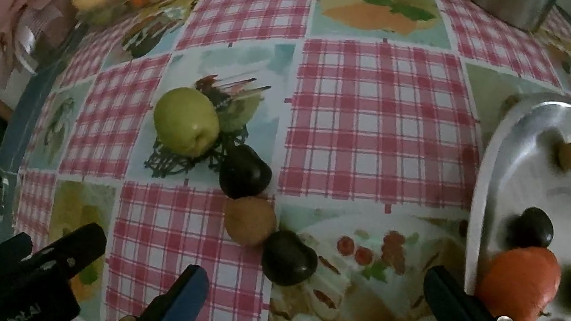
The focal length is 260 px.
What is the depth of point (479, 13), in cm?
17.5
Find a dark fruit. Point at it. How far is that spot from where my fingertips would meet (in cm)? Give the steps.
Where the fingertips would meet: at (316, 265), depth ≈ 12.9 cm
Dark fruit: at (288, 262), depth ≈ 11.5 cm
Forward = object depth - fingertip depth = 11.5 - 12.9 = -1.4 cm
Right of the fingertips ≈ -1.3 cm
Down from the fingertips ≈ -0.5 cm
Straight-line distance = √(forward² + right² + down²) = √((-1.4)² + (-1.3)² + (-0.5)²) = 2.0 cm
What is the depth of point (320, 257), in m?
0.13
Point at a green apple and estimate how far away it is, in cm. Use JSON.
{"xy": [184, 116], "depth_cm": 12.6}
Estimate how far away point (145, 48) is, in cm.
19.3
